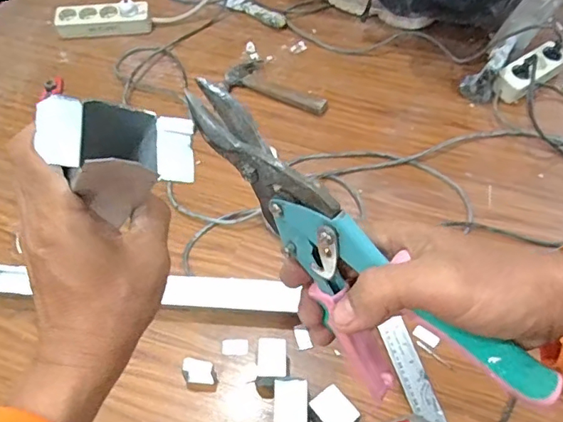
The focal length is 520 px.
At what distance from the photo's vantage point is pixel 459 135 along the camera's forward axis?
0.874m

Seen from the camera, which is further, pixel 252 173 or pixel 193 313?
pixel 193 313

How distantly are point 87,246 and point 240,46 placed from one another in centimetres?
87.9

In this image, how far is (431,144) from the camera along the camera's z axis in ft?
2.850

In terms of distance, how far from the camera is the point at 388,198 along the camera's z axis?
0.832 metres

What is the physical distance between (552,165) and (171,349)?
0.669m

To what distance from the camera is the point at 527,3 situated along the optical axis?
89.5cm

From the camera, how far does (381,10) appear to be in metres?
1.090

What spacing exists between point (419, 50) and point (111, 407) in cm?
84.3

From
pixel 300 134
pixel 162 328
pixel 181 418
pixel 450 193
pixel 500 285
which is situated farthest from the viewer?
pixel 300 134

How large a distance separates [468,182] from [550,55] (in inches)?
12.99

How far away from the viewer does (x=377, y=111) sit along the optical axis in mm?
939

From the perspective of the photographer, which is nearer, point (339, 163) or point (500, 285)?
point (500, 285)

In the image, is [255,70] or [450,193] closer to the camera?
[450,193]

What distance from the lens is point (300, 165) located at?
0.860 metres

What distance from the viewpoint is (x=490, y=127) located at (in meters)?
0.895

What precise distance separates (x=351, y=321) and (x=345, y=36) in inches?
35.82

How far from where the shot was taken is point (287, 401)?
0.621 meters

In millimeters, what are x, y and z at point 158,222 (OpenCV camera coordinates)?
(-71, 7, 298)

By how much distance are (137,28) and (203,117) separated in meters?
0.917

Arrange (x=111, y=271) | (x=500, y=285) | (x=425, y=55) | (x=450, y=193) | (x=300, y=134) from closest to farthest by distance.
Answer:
(x=500, y=285) → (x=111, y=271) → (x=450, y=193) → (x=300, y=134) → (x=425, y=55)

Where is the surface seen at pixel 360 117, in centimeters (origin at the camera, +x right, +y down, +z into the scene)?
(14.1, -16.6, 93.5)

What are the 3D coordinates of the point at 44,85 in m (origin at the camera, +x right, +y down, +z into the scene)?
(-0.452, -0.240, 0.998)
